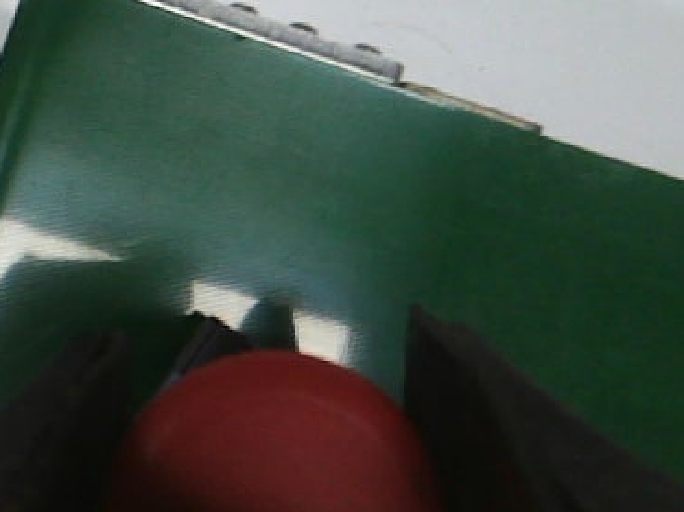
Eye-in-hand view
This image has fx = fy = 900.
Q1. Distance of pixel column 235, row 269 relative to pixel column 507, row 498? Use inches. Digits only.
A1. 3.8

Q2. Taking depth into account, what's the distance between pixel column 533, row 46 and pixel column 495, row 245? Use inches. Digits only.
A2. 4.1

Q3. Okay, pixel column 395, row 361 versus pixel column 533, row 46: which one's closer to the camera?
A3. pixel column 395, row 361

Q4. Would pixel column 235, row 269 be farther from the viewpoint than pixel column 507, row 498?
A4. yes

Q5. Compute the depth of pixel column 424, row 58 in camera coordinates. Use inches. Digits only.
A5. 10.4

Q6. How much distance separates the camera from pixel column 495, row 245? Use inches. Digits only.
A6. 7.5

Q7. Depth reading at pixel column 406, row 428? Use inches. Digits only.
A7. 4.5

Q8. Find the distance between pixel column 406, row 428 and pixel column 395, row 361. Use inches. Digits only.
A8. 2.8

